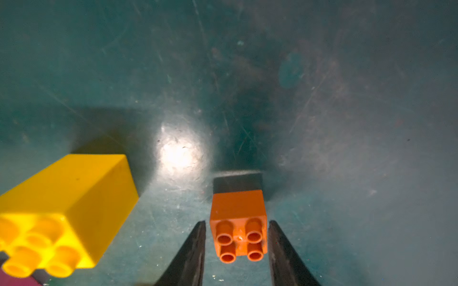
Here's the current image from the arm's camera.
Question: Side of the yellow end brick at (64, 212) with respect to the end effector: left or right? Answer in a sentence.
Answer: The lateral correction needed for the yellow end brick at (64, 212) is to the left.

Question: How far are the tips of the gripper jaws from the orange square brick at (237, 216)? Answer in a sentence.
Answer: The distance from the fingertips to the orange square brick at (237, 216) is 0.019 m.

